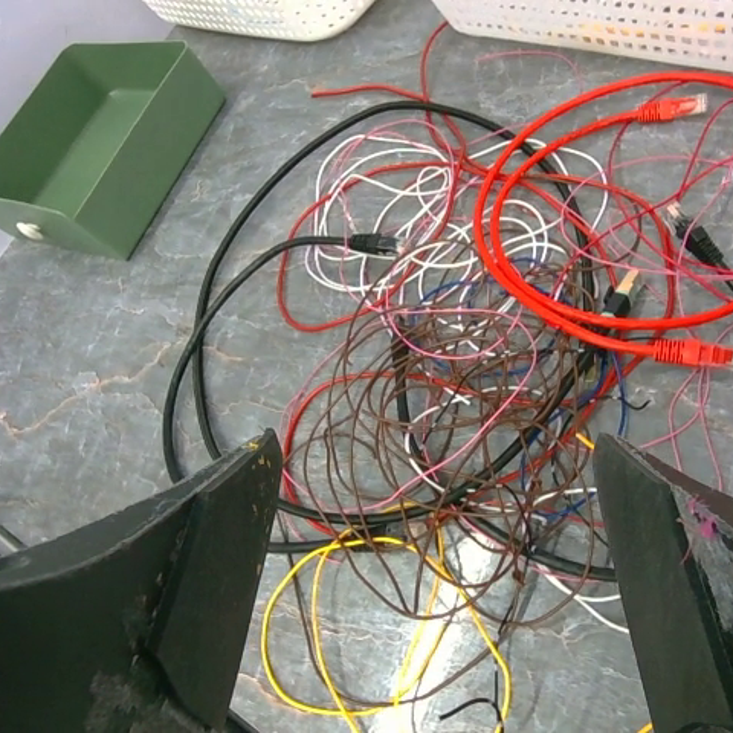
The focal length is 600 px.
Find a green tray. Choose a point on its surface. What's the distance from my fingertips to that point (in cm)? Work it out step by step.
Where the fingertips would meet: pixel (437, 451), depth ≈ 14.9 cm
Green tray: pixel (78, 174), depth ≈ 59.8 cm
Ahead = object depth - fingertip depth = 59.8 - 14.9 = 44.9 cm
Right of the fingertips ≈ -36.9 cm
Down from the fingertips ≈ -21.6 cm
Straight-line distance = √(ahead² + right² + down²) = √(44.9² + (-36.9)² + (-21.6)²) = 62.0 cm
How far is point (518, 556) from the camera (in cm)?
29.4
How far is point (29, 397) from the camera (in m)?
0.486
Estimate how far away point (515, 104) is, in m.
0.445
